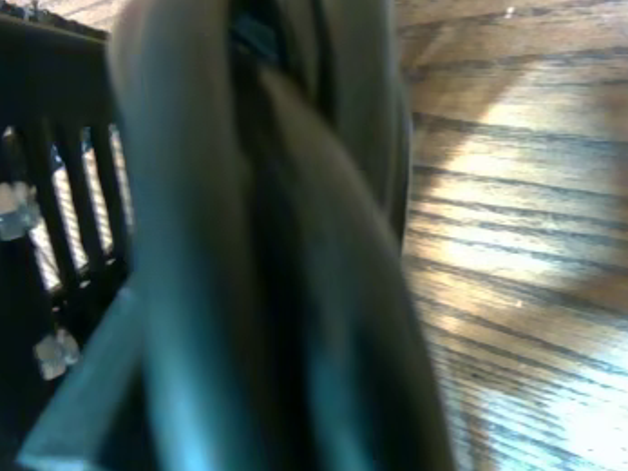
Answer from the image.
Prompt: how much further back is pixel x=411, y=73 compared to pixel x=180, y=305
Round it.
Response: Roughly 6 cm

Prompt: Could you estimate how far pixel x=420, y=122 is from the camera? Round it.
Response: Roughly 12 cm

Prompt: Not the pixel distance, the real one: how far is pixel x=180, y=305 from pixel x=523, y=205? Round it.
Response: Roughly 7 cm

Prompt: Estimate depth: pixel x=523, y=205. Round it.
Response: Roughly 11 cm

Prompt: does pixel x=201, y=200 exceed 20 cm in distance from the camera
Response: No

Prompt: For this image, determine the depth of pixel x=420, y=133. Round it.
Response: Roughly 12 cm

